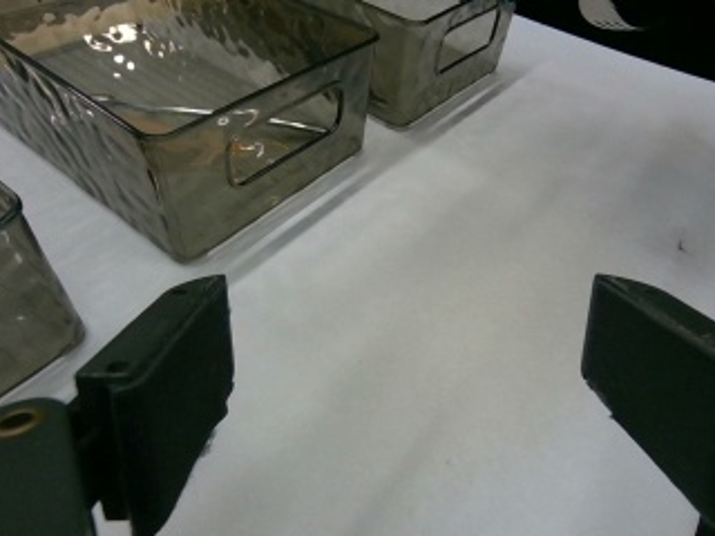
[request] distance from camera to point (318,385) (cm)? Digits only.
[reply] 21.1
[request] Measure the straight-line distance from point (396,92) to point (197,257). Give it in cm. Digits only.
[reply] 17.6
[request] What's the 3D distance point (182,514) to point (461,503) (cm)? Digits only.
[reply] 10.2
